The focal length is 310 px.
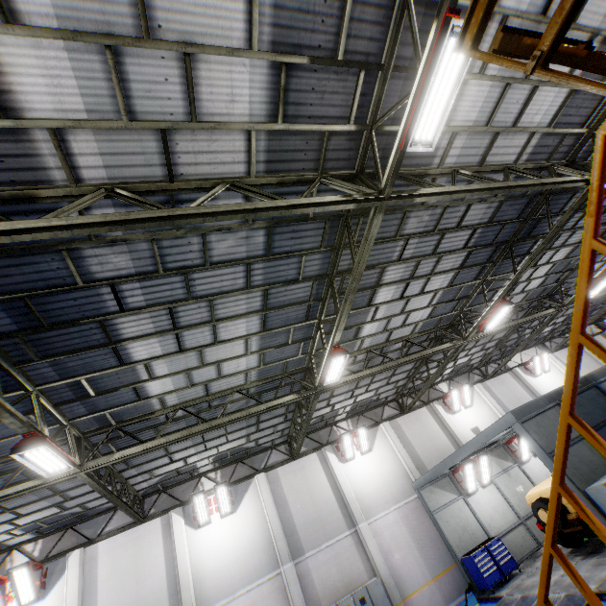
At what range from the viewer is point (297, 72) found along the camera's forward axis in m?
4.94

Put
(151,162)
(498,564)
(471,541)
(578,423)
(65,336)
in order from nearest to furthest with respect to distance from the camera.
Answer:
1. (578,423)
2. (151,162)
3. (65,336)
4. (498,564)
5. (471,541)

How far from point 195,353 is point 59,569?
1231cm

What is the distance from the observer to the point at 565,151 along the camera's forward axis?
29.8ft

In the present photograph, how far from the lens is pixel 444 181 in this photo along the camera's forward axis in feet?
26.2

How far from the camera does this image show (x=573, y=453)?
8797mm

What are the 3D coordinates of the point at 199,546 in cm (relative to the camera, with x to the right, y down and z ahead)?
(-462, 1087, 1365)

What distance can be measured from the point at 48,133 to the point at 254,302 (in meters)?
5.15

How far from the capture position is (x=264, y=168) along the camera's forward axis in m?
5.83

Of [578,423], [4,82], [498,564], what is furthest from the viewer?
[498,564]

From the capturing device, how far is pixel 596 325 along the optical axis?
2825 cm

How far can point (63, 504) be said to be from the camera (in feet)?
39.9

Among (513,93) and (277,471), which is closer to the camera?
(513,93)

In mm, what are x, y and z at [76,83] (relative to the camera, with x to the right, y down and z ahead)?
(-2959, -2872, 4029)

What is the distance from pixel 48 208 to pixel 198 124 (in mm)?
2735

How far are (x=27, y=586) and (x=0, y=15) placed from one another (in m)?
17.9

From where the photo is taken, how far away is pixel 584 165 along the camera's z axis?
31.8 ft

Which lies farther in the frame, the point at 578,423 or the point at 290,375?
the point at 290,375

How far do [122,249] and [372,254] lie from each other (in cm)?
622

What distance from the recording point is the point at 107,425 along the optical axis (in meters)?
9.55

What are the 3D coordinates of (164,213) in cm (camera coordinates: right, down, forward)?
(-207, -134, 461)

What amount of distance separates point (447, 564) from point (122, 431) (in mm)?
15671

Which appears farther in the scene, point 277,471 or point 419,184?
point 277,471
